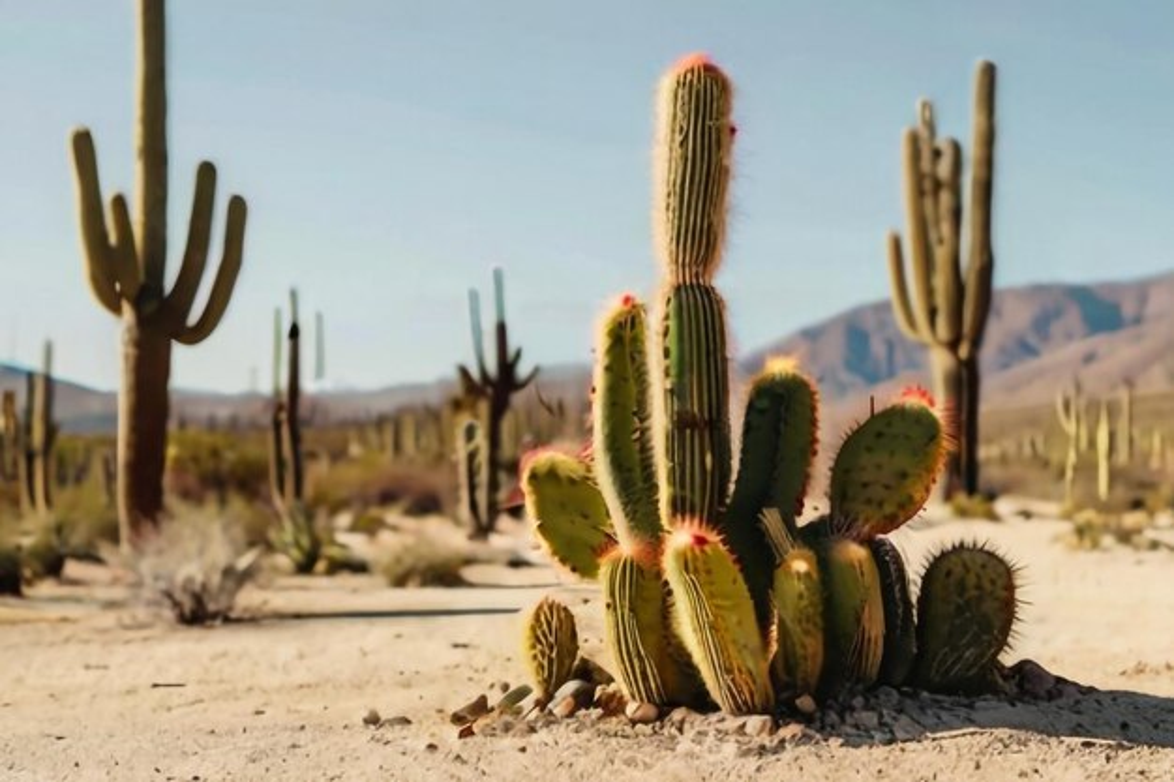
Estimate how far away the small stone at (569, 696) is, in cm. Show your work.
Endpoints: (549, 709), (595, 685)
Real span ≈ 25.7 cm
Span in pixels = √((595 − 549)² + (709 − 685)²) = 52 px
Focal length ≈ 1620 px
Distance = focal length × real span / span in pixels = 1620 × 25.7 / 52 = 800.7 cm
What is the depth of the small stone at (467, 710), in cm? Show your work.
Endpoints: (450, 722), (488, 698)
Real span ≈ 23.1 cm
Span in pixels = √((488 − 450)² + (722 − 698)²) = 45 px
Distance = focal length × real span / span in pixels = 1620 × 23.1 / 45 = 831.6 cm
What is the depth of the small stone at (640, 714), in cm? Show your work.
Endpoints: (624, 712), (660, 714)
Real span ≈ 16.8 cm
Span in pixels = √((660 − 624)² + (714 − 712)²) = 36 px
Distance = focal length × real span / span in pixels = 1620 × 16.8 / 36 = 756.0 cm
